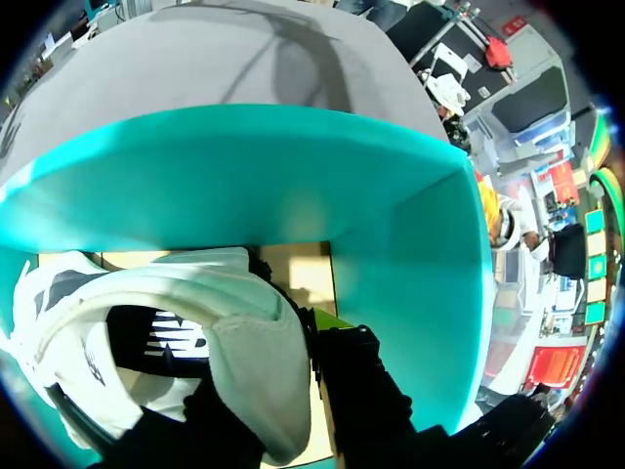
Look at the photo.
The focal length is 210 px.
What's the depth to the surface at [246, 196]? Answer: The surface at [246, 196] sits about 6.6 centimetres away.
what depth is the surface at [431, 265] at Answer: Somewhere near 7.5 centimetres.
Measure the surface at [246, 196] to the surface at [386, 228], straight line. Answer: My estimate is 7.4 centimetres.
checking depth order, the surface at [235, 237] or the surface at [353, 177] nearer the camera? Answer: Looks like the surface at [353, 177].
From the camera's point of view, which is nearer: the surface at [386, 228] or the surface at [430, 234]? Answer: It's the surface at [430, 234].
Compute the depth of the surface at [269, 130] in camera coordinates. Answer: 3.7 centimetres, roughly.
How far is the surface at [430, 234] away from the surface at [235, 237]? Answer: Close to 10.6 centimetres.
